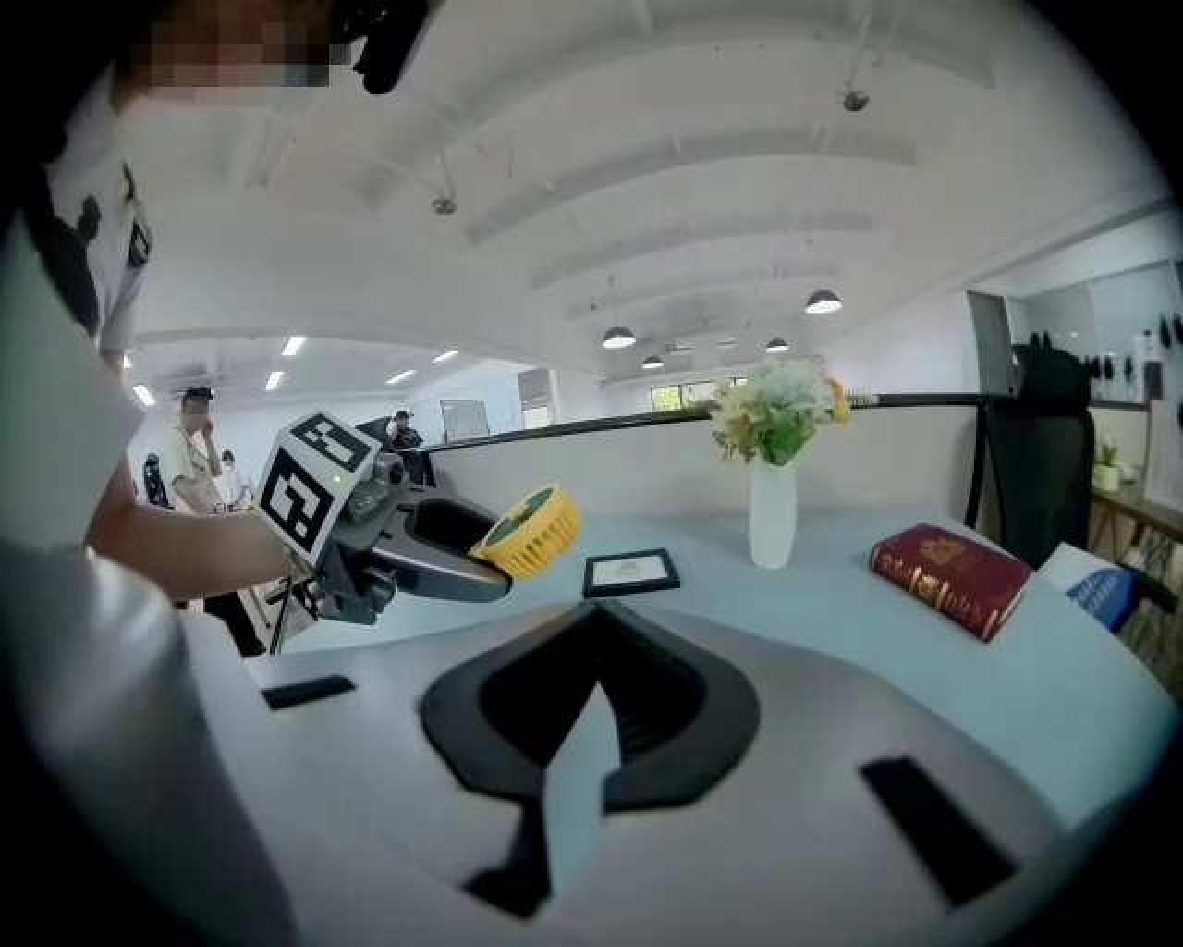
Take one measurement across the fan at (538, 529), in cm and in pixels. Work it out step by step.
Actual size ≈ 7.0 cm
Edge pixels: (496, 567), (570, 501)
Size in the image = sqrt((570 - 496)^2 + (567 - 501)^2) = 99 px
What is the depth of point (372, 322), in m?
2.327
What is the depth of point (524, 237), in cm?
303.1
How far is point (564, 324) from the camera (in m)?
5.125
